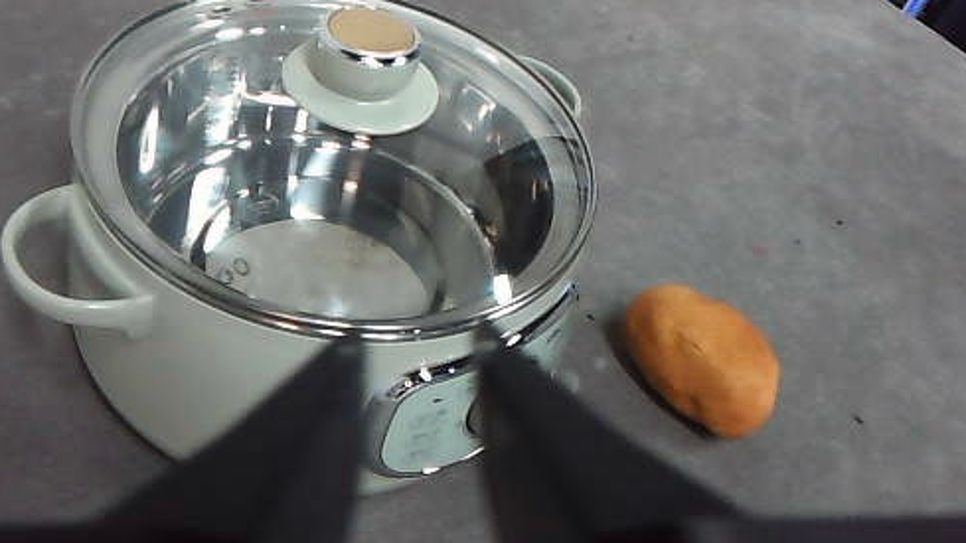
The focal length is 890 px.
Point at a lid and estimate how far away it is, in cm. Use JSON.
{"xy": [332, 162], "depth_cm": 52.1}
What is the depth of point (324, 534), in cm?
10.6
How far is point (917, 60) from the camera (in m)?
0.881
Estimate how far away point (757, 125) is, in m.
0.742
